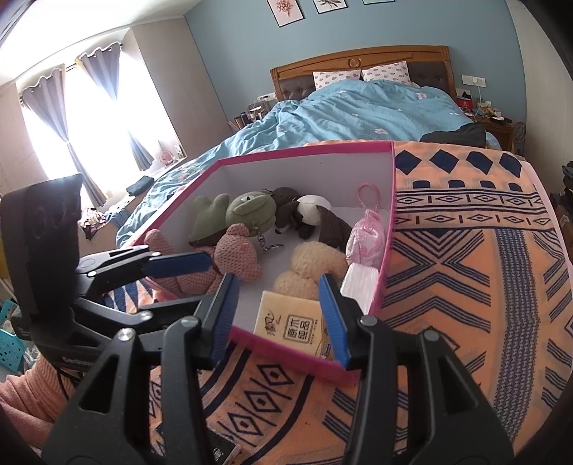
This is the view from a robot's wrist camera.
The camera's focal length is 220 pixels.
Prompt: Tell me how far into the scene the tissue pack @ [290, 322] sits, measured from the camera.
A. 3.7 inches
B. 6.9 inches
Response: B

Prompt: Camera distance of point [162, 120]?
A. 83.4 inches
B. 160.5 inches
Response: A

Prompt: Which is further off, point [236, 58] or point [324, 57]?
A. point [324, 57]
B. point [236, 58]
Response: B

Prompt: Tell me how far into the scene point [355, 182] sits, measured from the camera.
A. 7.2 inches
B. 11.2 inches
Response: B

